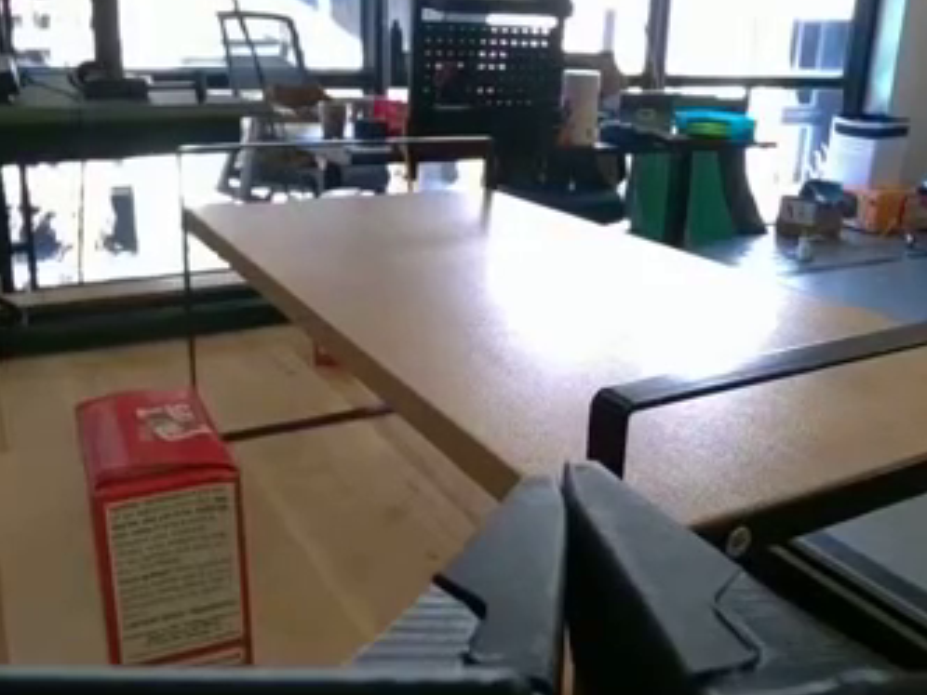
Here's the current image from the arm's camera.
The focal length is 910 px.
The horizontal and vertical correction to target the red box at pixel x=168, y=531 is 0.104 m to the left and 0.092 m down.
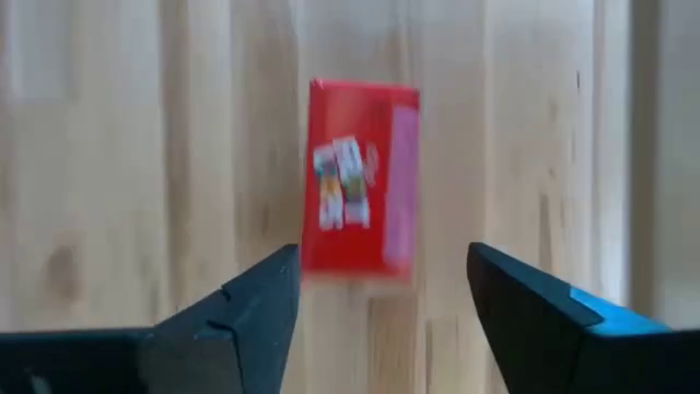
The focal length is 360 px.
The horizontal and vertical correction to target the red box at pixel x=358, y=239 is 0.010 m to the left and 0.001 m up.
